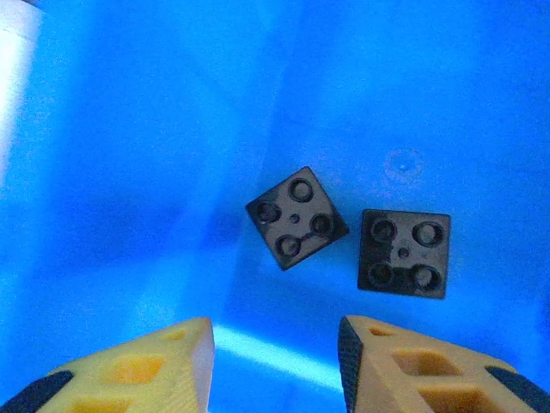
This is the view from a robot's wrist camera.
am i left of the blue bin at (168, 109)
No
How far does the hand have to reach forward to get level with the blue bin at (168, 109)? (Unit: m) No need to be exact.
0.11m
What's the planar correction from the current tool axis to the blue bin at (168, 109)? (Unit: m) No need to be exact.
Left by 0.05m, up by 0.04m
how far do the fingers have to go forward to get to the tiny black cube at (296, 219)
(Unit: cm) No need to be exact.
5cm
